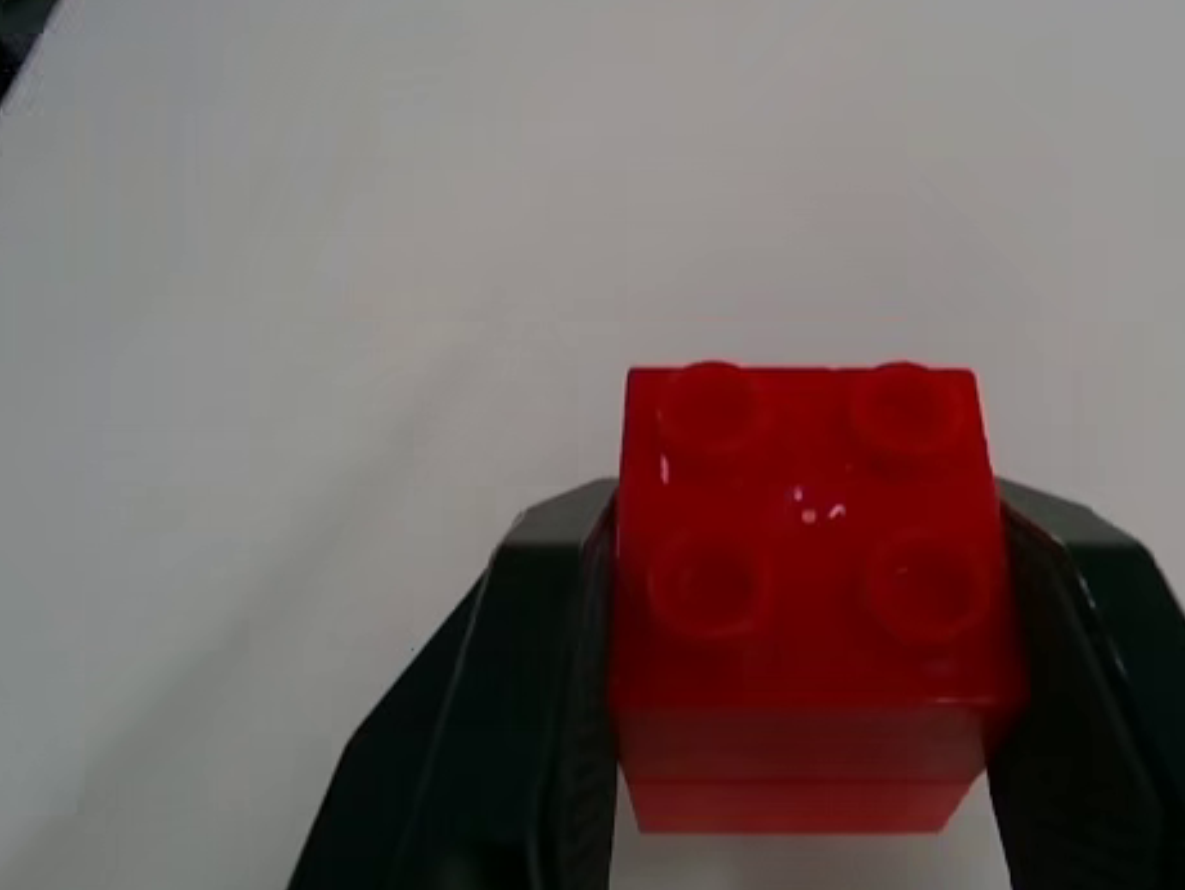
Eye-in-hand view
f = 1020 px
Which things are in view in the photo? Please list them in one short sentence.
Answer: A red toy brick, two dark gripper fingers and a pale surface are in view.
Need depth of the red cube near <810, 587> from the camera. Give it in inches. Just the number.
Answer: 3.1
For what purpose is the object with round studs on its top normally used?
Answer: Building toy structures
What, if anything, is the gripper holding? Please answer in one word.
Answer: Brick
